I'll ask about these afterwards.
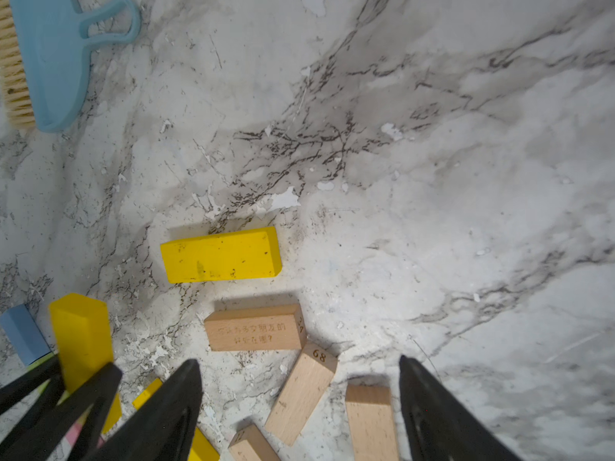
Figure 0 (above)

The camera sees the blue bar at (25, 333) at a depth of twenty-seven centimetres.
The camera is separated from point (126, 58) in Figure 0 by eighteen centimetres.
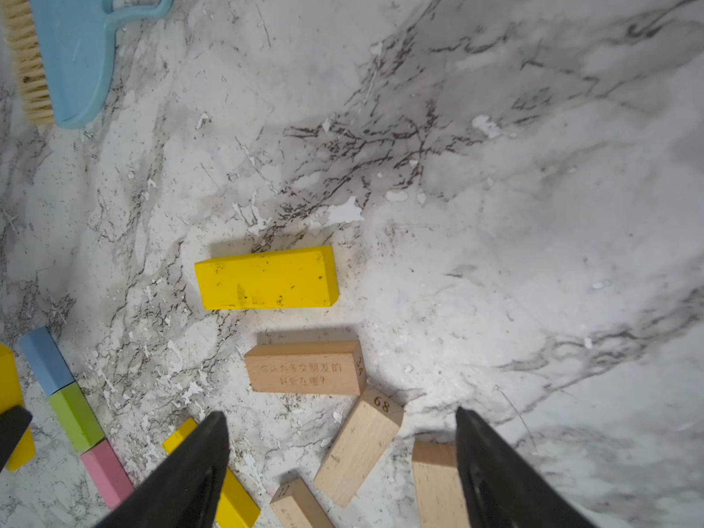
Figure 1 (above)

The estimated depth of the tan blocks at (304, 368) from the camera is seventeen centimetres.
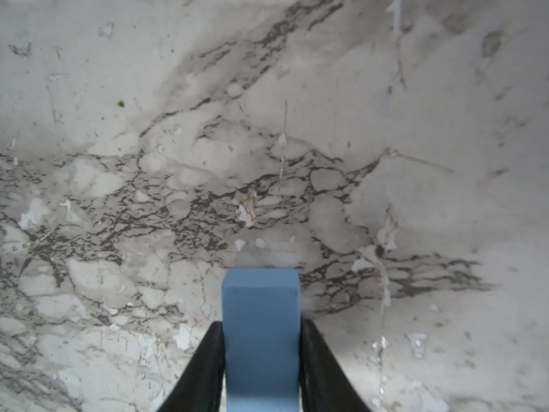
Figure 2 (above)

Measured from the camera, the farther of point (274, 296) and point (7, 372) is point (7, 372).
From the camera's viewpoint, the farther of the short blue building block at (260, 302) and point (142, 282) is point (142, 282).
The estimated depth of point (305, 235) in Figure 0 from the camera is seventeen centimetres.
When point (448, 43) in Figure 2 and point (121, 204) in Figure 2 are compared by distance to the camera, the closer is point (448, 43) in Figure 2.
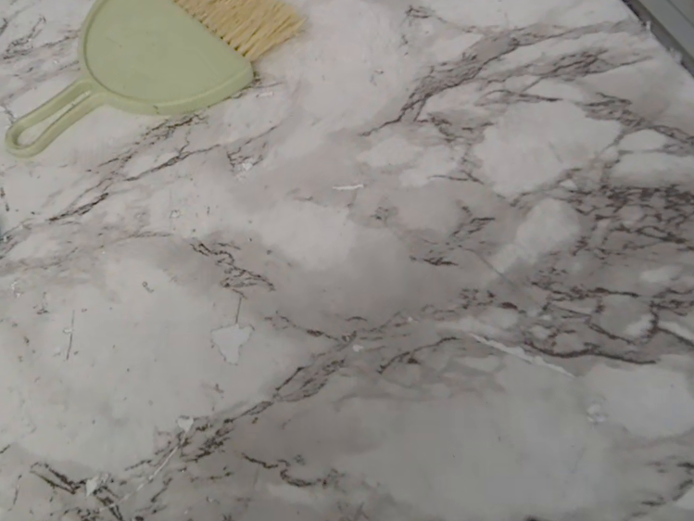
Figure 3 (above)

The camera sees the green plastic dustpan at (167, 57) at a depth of thirty-one centimetres.
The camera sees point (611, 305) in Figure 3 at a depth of twenty-five centimetres.
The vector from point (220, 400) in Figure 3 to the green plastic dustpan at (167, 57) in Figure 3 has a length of eighteen centimetres.
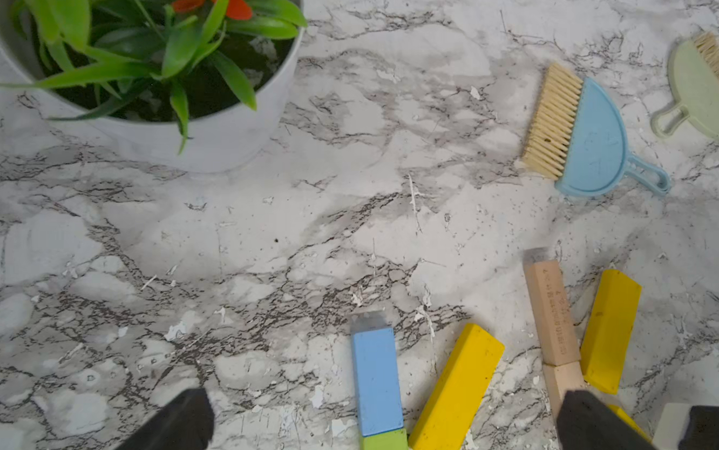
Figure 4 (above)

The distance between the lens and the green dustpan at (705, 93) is thirty-eight centimetres.
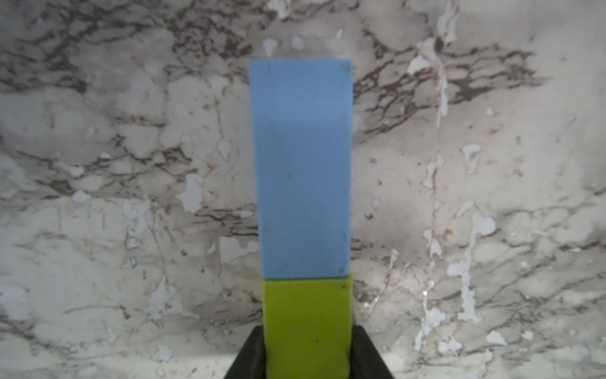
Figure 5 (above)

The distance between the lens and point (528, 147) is nine centimetres.
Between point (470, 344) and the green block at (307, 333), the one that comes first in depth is the green block at (307, 333).
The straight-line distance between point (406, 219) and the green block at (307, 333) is five centimetres.
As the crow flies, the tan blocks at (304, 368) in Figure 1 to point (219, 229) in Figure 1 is ten centimetres.
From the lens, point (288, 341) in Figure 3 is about twenty-four centimetres away.
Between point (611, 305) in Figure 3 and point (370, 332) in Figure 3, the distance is eight centimetres.
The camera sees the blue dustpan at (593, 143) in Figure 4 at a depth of thirty-four centimetres.
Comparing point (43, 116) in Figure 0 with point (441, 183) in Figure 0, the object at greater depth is point (43, 116) in Figure 0.
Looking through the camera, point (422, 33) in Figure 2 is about eight centimetres away.
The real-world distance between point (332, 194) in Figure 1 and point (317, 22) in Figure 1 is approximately eight centimetres.
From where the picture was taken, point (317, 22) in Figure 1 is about fourteen centimetres away.
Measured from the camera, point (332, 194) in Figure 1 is sixteen centimetres away.
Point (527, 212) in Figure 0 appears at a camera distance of fourteen centimetres.
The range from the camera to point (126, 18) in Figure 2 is nine centimetres.
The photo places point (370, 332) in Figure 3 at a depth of twenty-four centimetres.
